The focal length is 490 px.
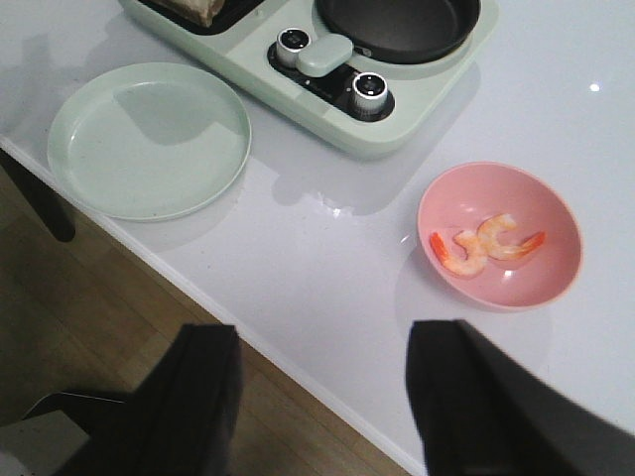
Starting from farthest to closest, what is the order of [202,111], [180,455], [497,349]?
1. [202,111]
2. [497,349]
3. [180,455]

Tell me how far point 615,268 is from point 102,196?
469 millimetres

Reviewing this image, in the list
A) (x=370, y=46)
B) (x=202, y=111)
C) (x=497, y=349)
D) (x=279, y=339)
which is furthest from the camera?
(x=202, y=111)

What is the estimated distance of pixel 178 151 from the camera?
1.540ft

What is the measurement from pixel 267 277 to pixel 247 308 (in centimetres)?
3.3

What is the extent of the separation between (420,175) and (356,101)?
0.11 meters

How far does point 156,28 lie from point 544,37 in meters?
0.45

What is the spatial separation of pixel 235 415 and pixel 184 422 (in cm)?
3.0

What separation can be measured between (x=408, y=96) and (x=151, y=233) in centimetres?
26.3

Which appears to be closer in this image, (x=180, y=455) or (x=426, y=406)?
(x=180, y=455)

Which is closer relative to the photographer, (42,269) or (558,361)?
(558,361)

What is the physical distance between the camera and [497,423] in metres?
0.08

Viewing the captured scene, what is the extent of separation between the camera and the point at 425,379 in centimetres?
9.4

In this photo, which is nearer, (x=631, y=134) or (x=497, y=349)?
(x=497, y=349)

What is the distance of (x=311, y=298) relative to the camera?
41.7cm

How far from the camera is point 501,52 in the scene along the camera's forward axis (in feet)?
1.88

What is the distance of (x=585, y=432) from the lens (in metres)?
0.07

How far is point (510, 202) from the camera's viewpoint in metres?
0.44

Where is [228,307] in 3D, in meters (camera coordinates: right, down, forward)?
(-0.072, 0.068, 0.408)

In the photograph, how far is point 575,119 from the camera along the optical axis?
0.53 metres

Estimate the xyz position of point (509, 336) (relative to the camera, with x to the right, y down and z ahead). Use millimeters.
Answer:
(164, 93, 414)

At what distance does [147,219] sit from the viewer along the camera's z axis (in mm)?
416

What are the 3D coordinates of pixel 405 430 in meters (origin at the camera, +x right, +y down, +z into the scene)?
(0.068, 0.154, 0.372)
